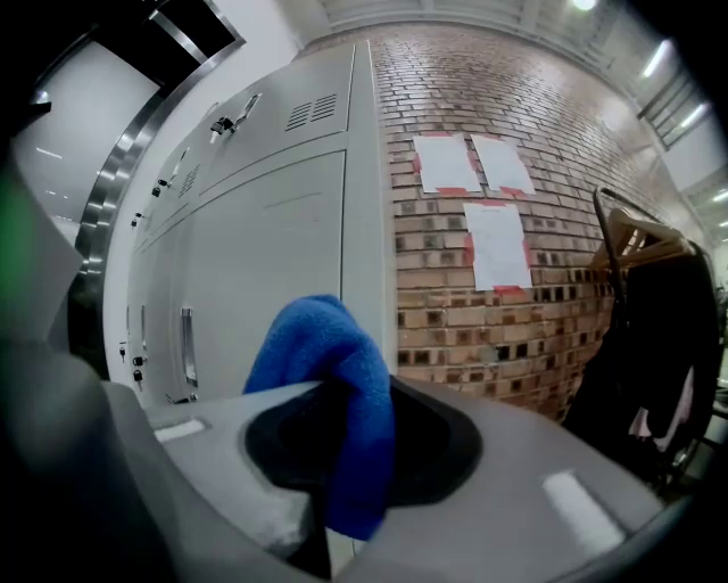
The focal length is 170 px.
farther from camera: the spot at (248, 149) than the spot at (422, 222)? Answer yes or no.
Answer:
No
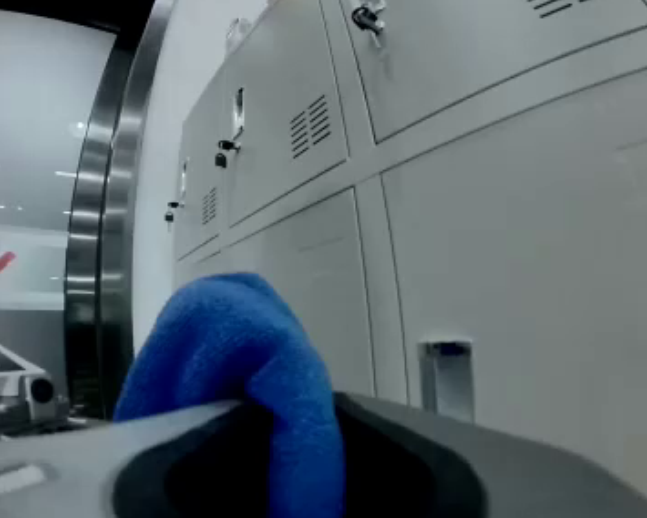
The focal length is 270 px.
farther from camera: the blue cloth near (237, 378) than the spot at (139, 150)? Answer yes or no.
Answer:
No
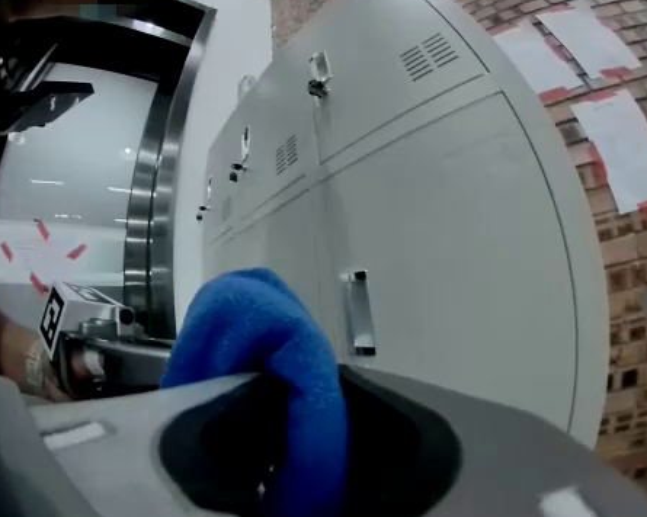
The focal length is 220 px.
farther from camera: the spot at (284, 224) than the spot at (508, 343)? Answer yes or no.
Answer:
Yes
